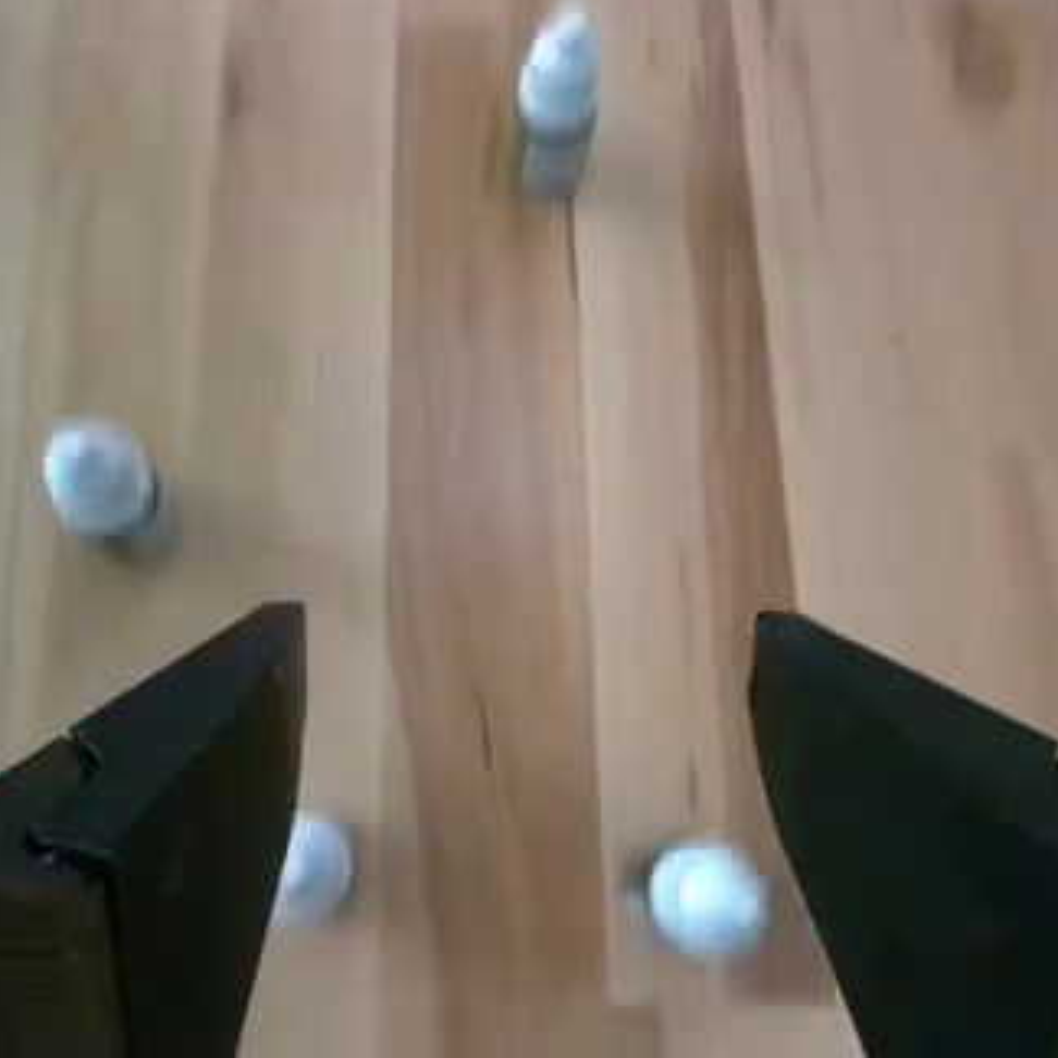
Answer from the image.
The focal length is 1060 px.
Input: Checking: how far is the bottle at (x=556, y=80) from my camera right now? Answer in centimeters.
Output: Its depth is about 22.0 cm.
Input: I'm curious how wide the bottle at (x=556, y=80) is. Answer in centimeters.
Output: About 1.7 cm.
